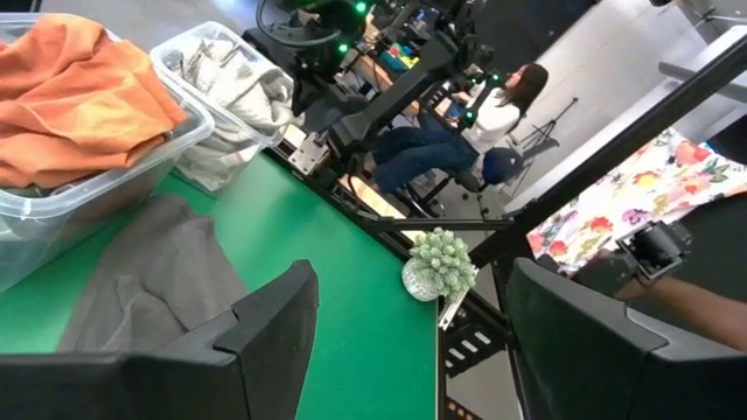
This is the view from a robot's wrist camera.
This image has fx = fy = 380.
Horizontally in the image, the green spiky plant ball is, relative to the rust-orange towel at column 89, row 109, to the right.
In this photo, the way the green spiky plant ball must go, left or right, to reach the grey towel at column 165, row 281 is left.
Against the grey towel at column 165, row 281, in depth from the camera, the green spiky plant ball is farther.
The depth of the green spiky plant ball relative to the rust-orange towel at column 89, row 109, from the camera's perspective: farther.
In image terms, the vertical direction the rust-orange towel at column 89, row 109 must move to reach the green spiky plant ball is down.
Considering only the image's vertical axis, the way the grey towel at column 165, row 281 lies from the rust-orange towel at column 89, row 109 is down.
